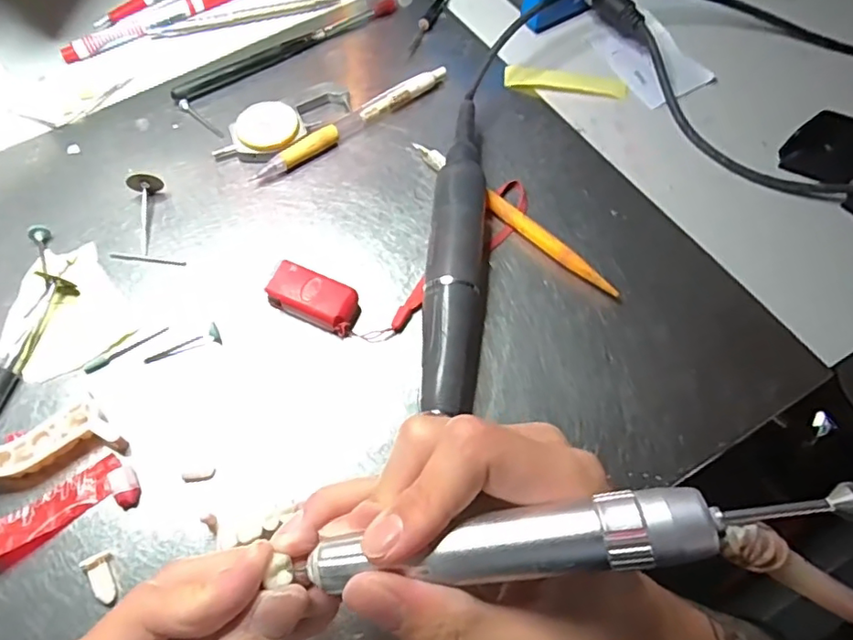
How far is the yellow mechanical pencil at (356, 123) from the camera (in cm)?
34.1
